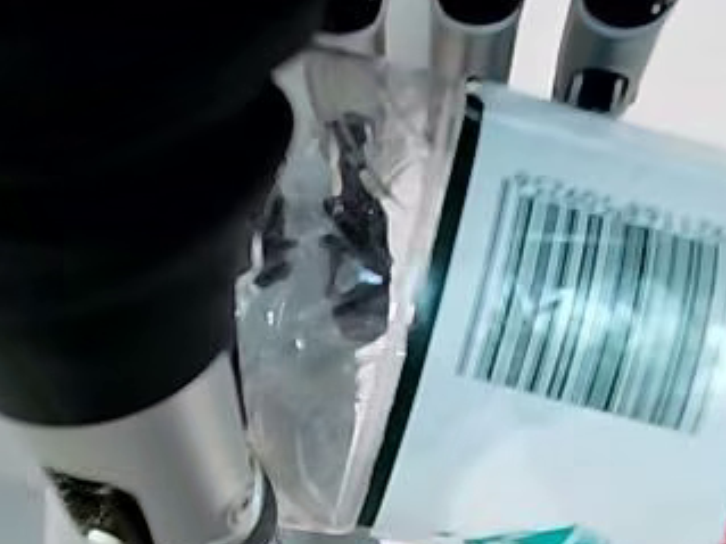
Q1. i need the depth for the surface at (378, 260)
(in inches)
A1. around 3.8 in

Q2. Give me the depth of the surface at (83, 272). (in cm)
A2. around 5.4 cm

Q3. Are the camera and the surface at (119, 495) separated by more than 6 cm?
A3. yes

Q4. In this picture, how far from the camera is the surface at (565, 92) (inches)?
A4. around 5.7 in

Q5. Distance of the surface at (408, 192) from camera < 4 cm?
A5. no

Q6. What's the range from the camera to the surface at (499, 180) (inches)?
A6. around 3.8 in

